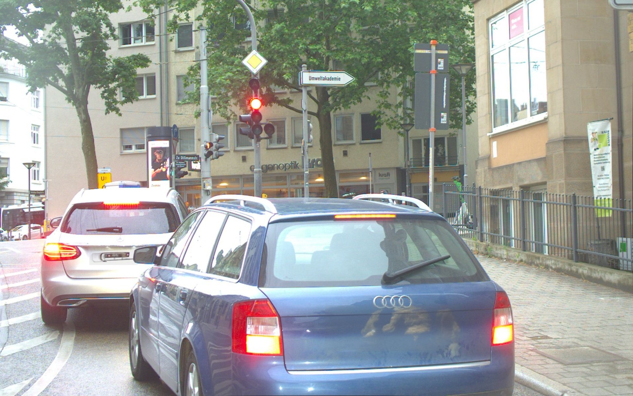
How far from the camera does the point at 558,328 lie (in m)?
11.0

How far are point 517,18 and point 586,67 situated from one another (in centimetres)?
273

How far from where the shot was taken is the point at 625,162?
18.0 m

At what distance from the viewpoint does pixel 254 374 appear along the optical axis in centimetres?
549

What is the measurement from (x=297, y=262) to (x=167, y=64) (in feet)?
192

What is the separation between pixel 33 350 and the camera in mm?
10347

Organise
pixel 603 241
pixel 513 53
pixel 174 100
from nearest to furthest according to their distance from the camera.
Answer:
pixel 603 241 → pixel 513 53 → pixel 174 100

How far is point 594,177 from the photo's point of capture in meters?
17.9

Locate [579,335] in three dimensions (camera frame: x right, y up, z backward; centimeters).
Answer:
(251, -134, -1071)

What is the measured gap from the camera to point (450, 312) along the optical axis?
222 inches

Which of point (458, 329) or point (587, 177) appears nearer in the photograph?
point (458, 329)

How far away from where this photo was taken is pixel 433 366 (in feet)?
18.4

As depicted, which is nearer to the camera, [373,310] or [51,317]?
[373,310]

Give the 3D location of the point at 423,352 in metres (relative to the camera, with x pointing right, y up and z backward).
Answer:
(0.55, -0.79, -5.64)

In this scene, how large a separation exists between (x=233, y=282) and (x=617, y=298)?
9079 mm

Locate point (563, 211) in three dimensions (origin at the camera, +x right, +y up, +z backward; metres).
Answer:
(4.04, -0.28, -18.31)

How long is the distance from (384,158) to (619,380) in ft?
161

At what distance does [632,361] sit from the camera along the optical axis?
358 inches

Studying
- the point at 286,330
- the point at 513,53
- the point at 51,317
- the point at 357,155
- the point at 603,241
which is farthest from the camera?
the point at 357,155

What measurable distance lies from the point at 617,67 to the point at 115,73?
130 feet

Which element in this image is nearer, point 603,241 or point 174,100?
point 603,241

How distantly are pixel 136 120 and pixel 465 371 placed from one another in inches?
2356

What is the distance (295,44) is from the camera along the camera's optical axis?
1730 inches
